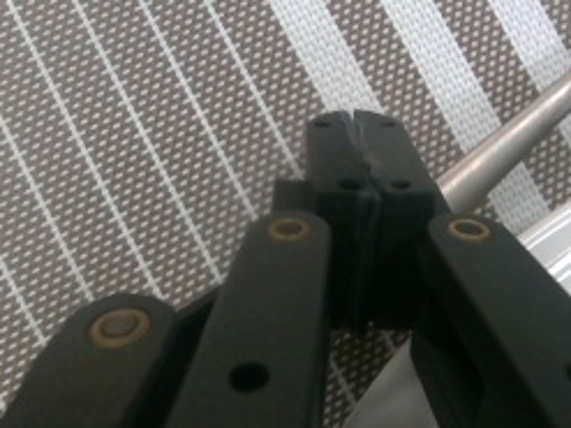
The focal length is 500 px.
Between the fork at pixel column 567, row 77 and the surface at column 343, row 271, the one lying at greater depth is the fork at pixel column 567, row 77.
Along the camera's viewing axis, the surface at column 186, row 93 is 109 millimeters out.
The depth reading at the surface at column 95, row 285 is 107 millimeters.
